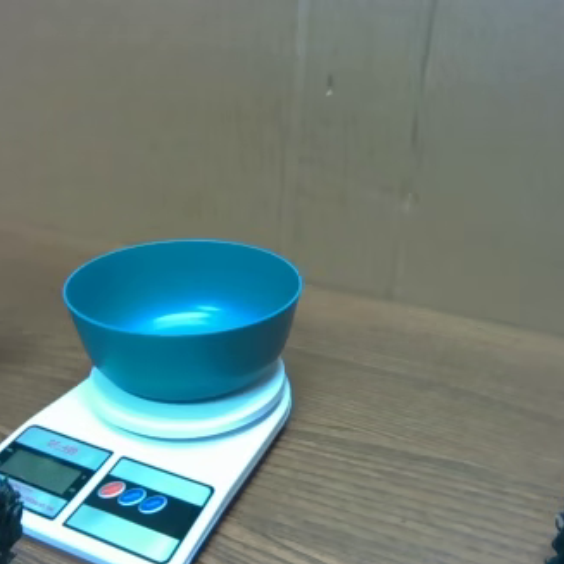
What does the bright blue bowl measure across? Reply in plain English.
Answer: I'd put it at 13.6 cm.
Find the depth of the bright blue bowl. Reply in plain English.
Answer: Around 47.8 cm.
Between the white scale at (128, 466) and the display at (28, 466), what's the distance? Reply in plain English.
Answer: 6.2 cm or so.
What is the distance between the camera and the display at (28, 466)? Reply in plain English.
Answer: About 34.2 cm.
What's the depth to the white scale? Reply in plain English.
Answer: Approximately 34.2 cm.
